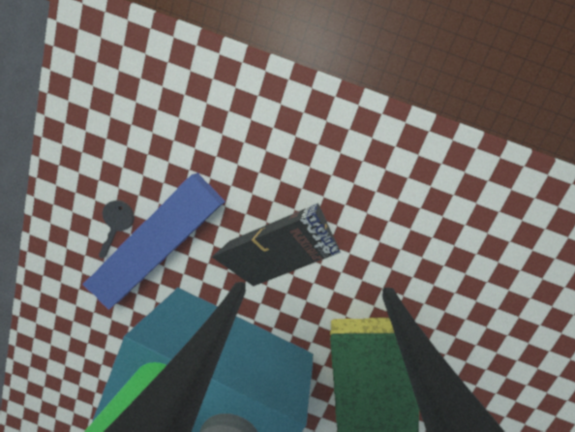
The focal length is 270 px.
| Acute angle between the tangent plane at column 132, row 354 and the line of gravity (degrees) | 90 |
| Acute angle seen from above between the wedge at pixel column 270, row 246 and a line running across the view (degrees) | 26 |
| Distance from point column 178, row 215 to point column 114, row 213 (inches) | 2.5 |
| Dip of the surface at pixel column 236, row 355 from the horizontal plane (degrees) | 90 |
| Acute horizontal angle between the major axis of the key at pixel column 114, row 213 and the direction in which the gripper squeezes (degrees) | 71 |
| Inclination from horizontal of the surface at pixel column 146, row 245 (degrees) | 0 |
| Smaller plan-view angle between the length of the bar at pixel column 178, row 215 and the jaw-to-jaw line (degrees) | 43 |
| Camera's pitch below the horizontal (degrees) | 72 |
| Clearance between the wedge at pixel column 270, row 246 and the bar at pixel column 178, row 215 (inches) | 1.1 |
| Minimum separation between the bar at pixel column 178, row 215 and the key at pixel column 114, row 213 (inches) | 0.2 |
